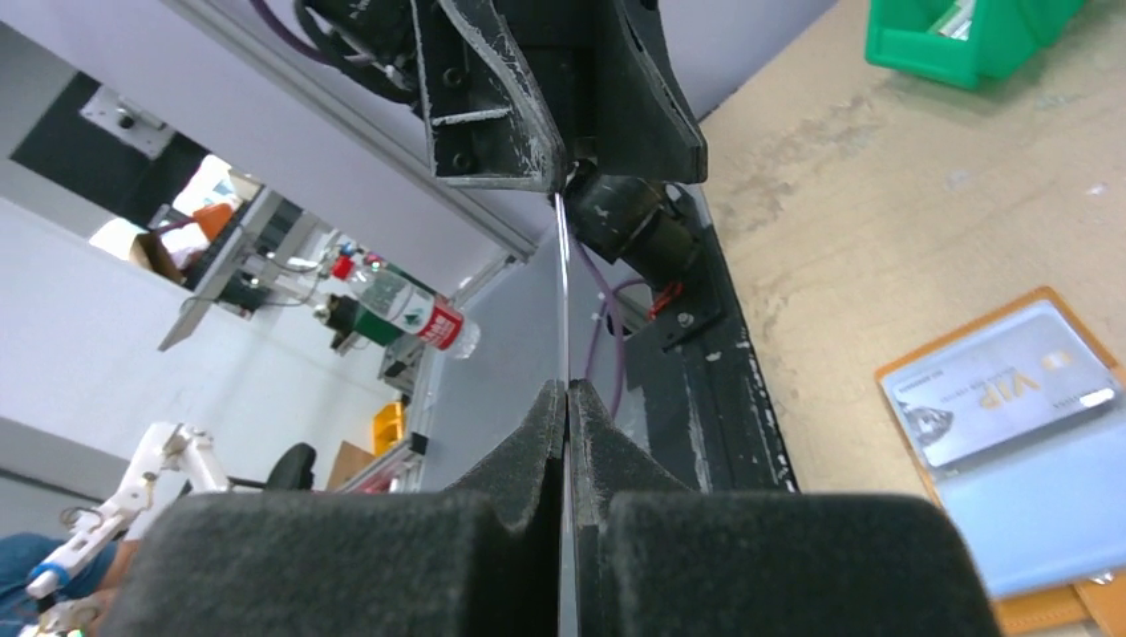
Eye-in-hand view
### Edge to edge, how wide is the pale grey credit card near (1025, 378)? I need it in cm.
5.6

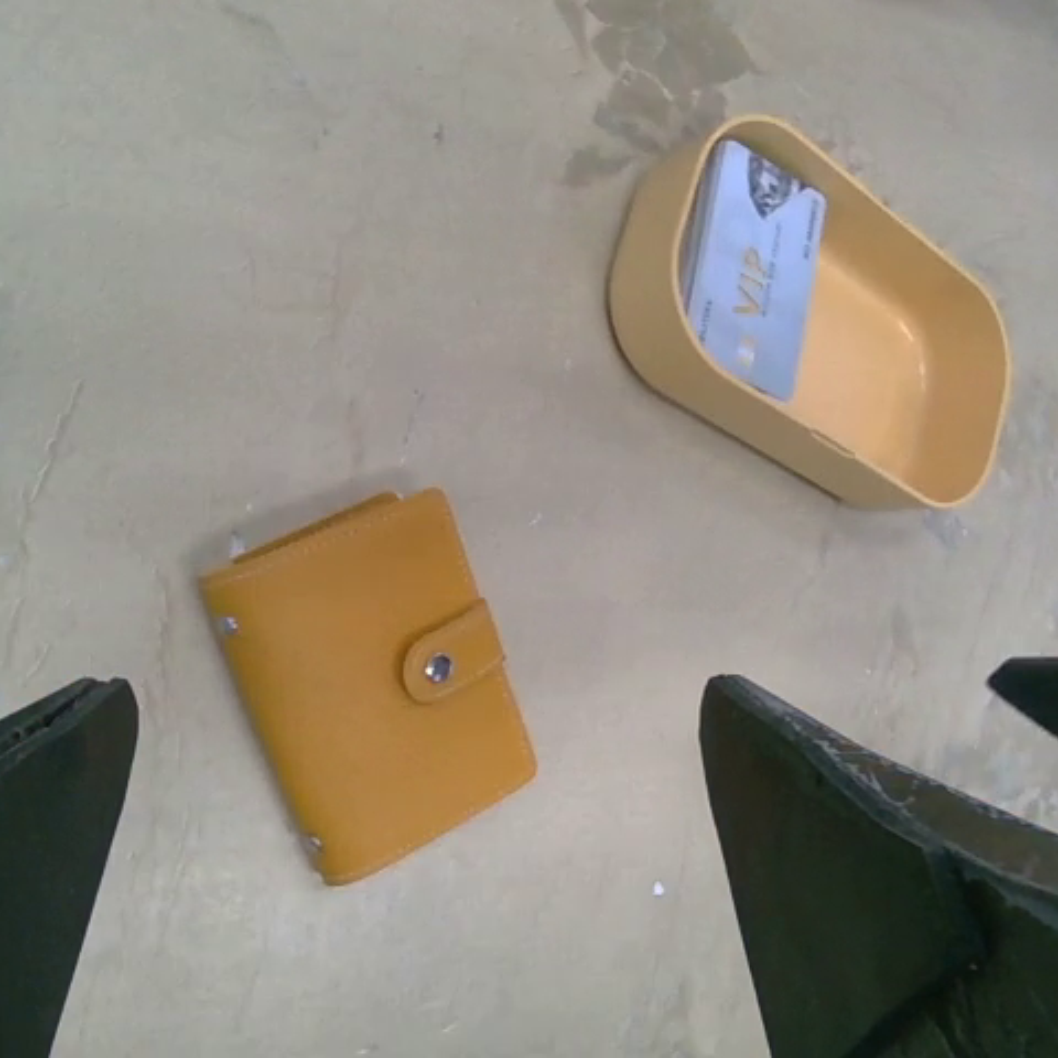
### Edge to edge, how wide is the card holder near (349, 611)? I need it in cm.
8.0

